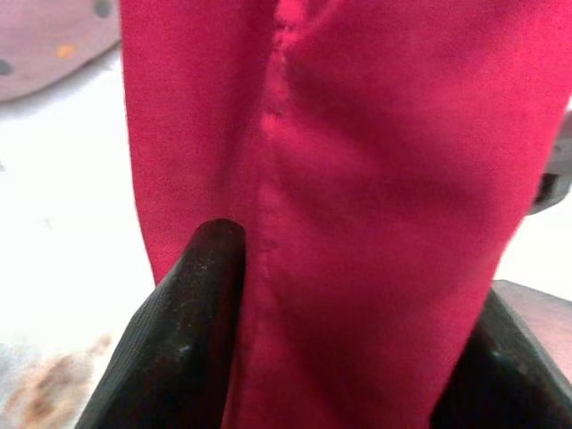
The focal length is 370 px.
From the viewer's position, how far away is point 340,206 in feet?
0.20

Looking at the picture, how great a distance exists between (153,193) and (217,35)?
0.147 feet

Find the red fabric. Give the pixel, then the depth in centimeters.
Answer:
(374, 179), 5.9 centimeters

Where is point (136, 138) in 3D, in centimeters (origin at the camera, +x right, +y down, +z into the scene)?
(-4.1, -2.0, 9.7)

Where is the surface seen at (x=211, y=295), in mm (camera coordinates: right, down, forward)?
(-13, 14, 60)

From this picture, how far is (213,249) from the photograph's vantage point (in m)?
0.07

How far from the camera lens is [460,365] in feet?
0.19

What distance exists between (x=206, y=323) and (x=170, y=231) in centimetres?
5.2

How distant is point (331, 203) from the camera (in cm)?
6.1

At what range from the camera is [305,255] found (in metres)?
0.06

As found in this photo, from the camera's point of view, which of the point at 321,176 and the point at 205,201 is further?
the point at 205,201

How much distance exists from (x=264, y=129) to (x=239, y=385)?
4.7 centimetres

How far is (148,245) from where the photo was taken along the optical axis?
0.11 metres

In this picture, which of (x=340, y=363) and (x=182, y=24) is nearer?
(x=340, y=363)

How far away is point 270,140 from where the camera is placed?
0.213ft

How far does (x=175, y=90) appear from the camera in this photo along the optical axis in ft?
0.30
